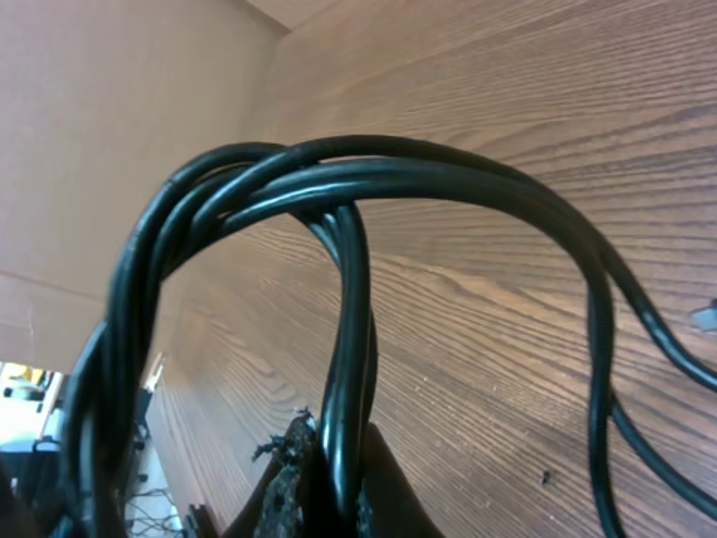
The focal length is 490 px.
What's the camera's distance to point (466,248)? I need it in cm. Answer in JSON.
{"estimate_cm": 37.5}
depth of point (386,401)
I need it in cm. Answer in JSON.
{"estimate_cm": 39.5}
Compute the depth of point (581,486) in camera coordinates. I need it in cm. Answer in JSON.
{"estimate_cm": 25.5}
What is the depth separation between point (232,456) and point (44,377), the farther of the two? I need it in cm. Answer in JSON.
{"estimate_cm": 286.6}
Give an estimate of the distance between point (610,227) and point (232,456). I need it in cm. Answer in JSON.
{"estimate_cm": 50.0}
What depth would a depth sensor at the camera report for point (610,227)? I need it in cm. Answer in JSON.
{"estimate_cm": 28.5}
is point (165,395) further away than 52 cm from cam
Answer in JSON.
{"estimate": true}
